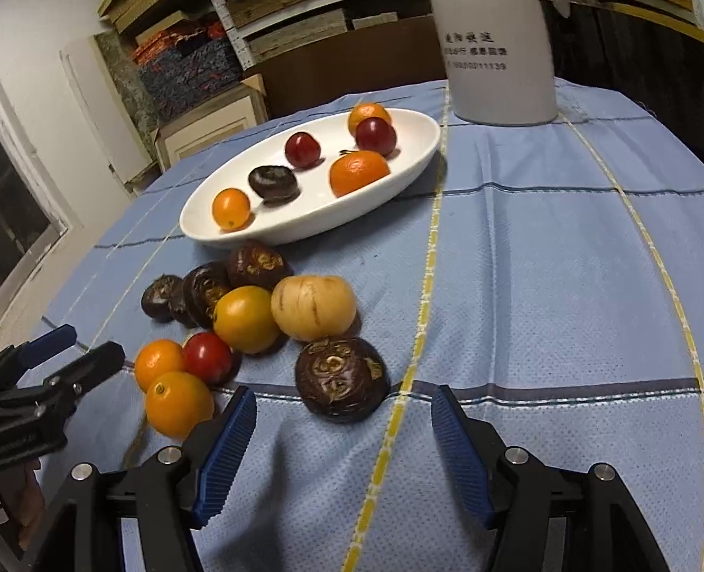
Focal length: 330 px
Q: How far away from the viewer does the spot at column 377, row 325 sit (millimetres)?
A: 168 millimetres.
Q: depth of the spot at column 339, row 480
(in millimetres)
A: The depth is 114 millimetres.
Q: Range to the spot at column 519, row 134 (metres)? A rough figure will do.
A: 0.29 metres.
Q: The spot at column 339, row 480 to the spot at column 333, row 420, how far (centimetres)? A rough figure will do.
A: Approximately 3 centimetres.
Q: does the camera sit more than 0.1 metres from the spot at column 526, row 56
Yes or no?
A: Yes
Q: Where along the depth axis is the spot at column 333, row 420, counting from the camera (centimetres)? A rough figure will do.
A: 14 centimetres, roughly.
